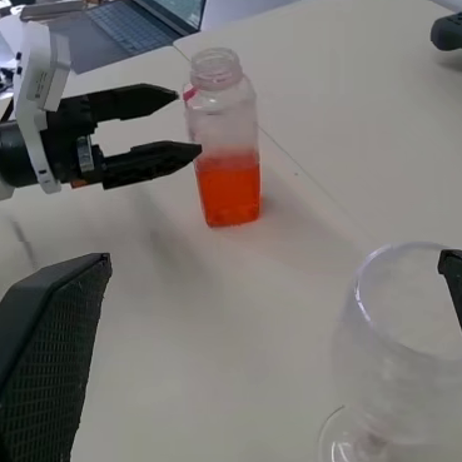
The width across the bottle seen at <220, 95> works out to 54 mm.
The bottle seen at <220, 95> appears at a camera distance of 361 mm.
